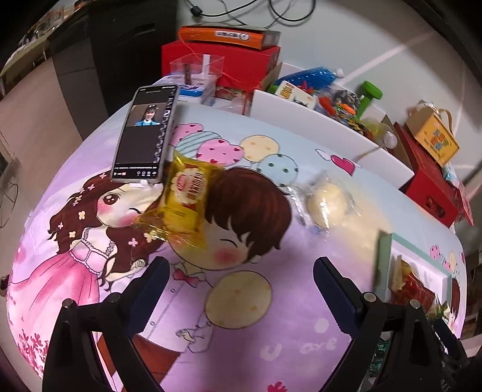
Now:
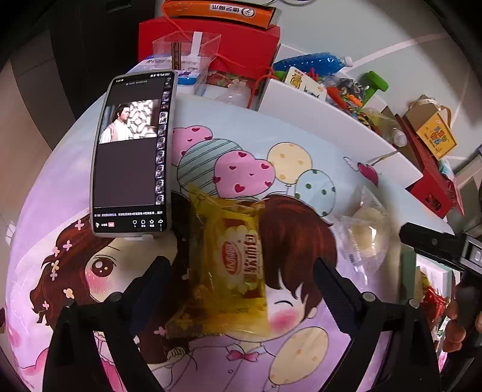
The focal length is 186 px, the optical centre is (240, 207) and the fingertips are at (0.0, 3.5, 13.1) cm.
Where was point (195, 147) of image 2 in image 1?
[189, 136]
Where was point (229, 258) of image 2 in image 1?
[181, 182]
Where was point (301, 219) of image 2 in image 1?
[257, 185]
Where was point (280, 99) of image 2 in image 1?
[267, 106]
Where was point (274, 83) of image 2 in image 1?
[259, 93]
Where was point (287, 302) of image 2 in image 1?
[232, 242]
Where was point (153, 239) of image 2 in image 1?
[147, 183]
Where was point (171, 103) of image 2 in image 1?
[173, 105]
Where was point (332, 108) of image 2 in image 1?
[315, 112]
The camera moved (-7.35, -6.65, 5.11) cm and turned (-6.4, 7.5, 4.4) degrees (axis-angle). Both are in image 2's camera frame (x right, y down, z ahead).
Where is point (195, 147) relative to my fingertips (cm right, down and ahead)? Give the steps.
Same point in image 1: (189, 136)
Lens distortion: too large to triangulate
Estimated depth ≈ 18.8 cm
Right of the camera ≈ -4.8 cm
Down from the camera ≈ -6.5 cm
From the fingertips = (right, down, depth) - fingertips = (-4.8, -6.5, 18.8) - (0.0, 3.5, 13.1) = (-4.8, -10.0, 5.7) cm
Between the fingers? no
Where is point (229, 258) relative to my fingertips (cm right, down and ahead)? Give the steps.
Same point in image 1: (181, 182)
Lens distortion: small
Corrected for the turn = (181, 182) rotated by (6.4, -7.5, -4.4) degrees = (149, 164)
Parallax in y = 164 - 258 = -94 px
Pixels from centre = 164 - 207 = -43 px
Depth = (focal length * move down - pixels from centre * move ahead) / parallax = (186 * (-6.65) - (-43) * 5.11) / (-94) = (-1236.9 - (-219.73)) / (-94) = -1017.17 / (-94) = 10.8 cm
Right of the camera = (x - centre x) * depth / focal length = (229 - 240) * 10.8 / 186 = -0.6 cm
Down from the camera = (y - centre y) * depth / focal length = (258 - 207) * 10.8 / 186 = 3.0 cm
From the fingertips = (right, down, depth) - fingertips = (-0.6, 3.0, 10.8) - (0.0, 3.5, 13.1) = (-0.6, -0.5, -2.3) cm
Between the fingers? yes
